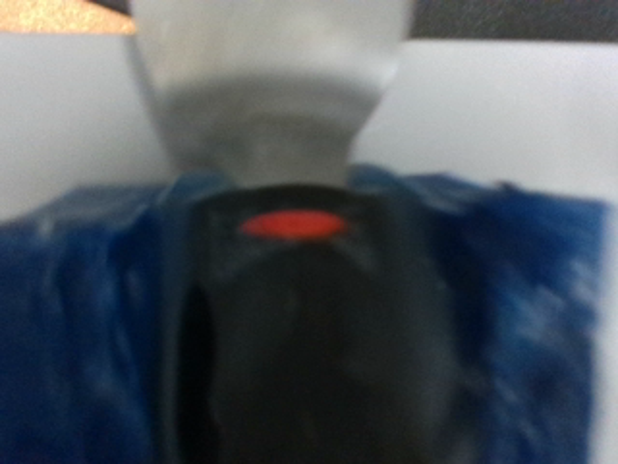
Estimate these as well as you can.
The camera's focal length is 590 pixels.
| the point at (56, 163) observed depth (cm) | 10 |
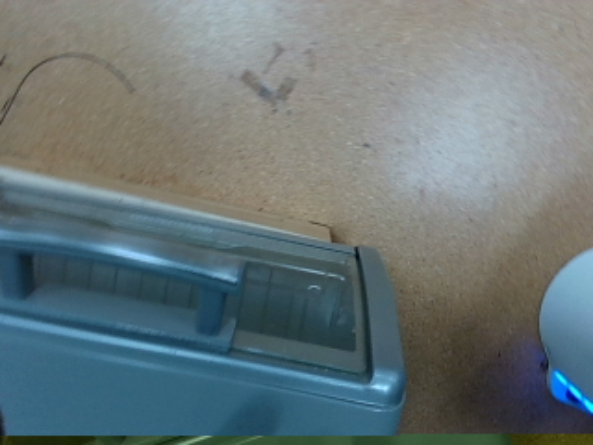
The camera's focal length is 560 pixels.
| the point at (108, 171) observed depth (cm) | 53 |
